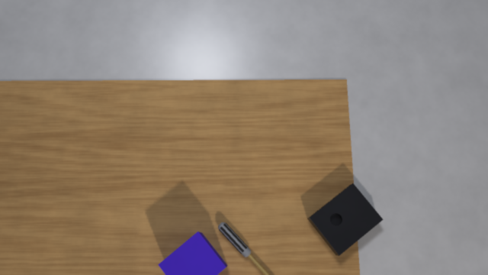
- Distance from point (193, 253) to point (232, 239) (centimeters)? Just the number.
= 7
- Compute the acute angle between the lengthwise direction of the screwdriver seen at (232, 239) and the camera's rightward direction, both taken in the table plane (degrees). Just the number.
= 46
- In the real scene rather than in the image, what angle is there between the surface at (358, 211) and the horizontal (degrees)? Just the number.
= 0
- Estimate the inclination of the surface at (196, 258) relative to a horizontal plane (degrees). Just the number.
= 0
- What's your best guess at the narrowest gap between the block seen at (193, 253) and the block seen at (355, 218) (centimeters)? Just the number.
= 15
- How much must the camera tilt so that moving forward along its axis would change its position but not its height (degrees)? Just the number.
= 75
